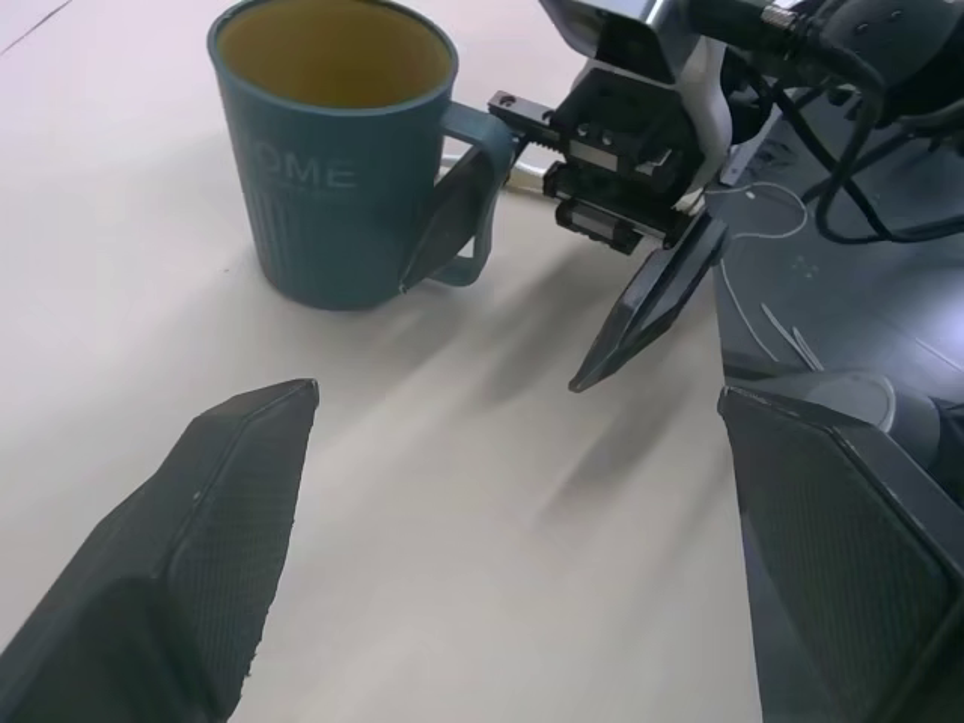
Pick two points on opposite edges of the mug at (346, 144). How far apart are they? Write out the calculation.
Actual size: about 8.7 cm
Edges: (239, 171), (482, 112)
Size in pixels = sqrt((482 - 239)^2 + (171 - 112)^2) = 250 px
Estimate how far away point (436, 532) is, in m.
0.208
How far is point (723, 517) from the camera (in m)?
0.228
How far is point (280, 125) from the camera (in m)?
0.179
